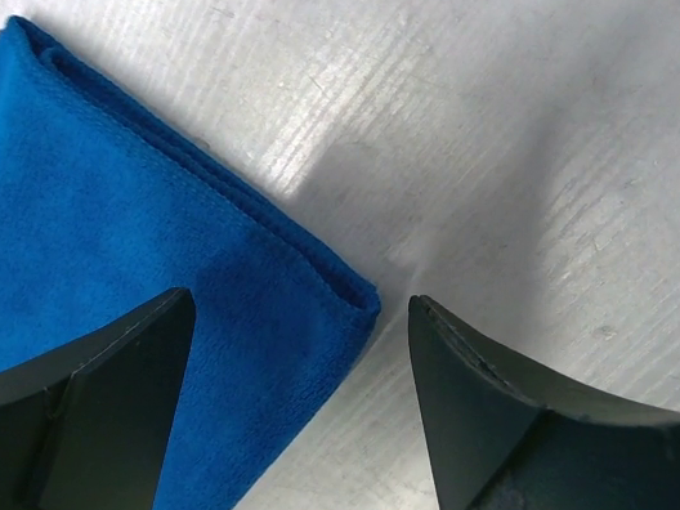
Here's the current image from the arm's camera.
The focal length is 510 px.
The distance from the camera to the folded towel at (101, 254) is 16.5 cm.
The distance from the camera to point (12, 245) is 16.9 cm.
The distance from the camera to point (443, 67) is 13.7 cm.
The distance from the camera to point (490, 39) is 13.2 cm.
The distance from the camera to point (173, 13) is 14.8 cm.
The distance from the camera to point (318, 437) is 18.4 cm.
